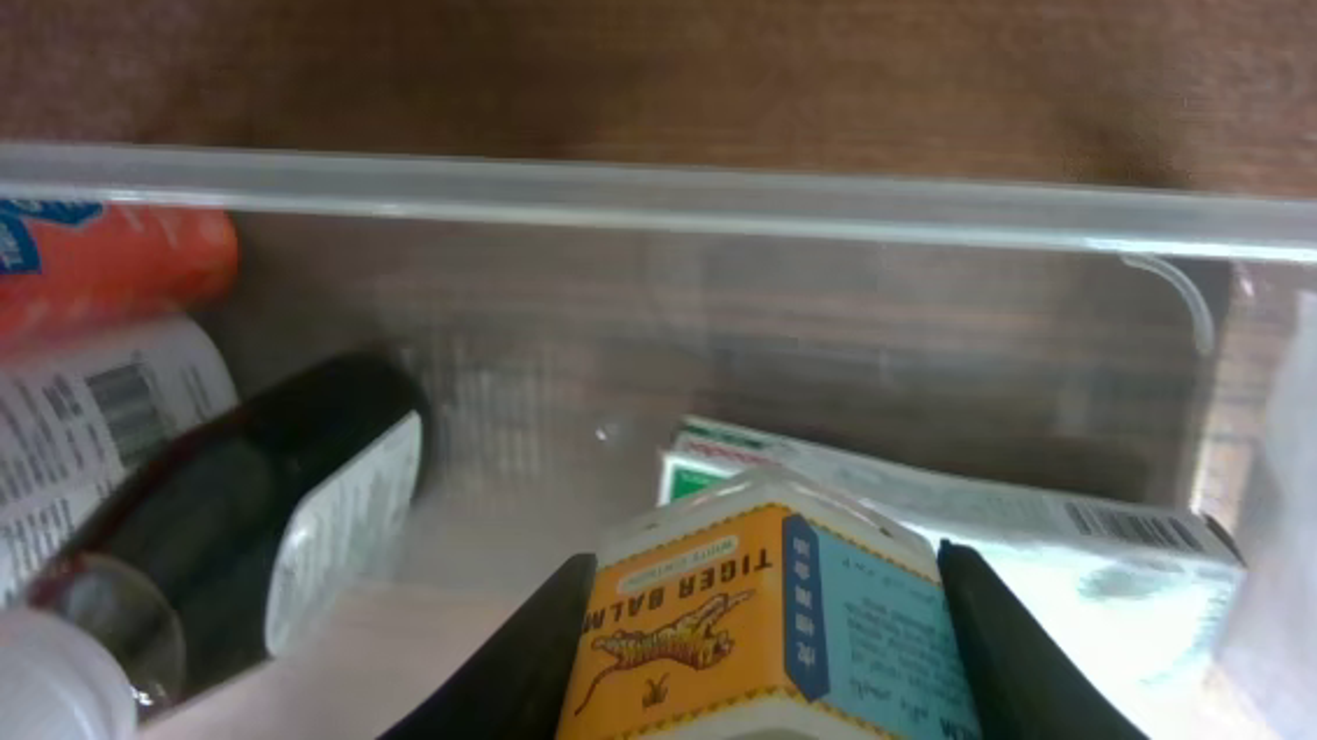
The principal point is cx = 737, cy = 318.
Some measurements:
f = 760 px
Relative to the camera, where is the dark bottle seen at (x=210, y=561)? Axes are x right, y up, z forward; units are millimeters.
(-88, -40, 124)
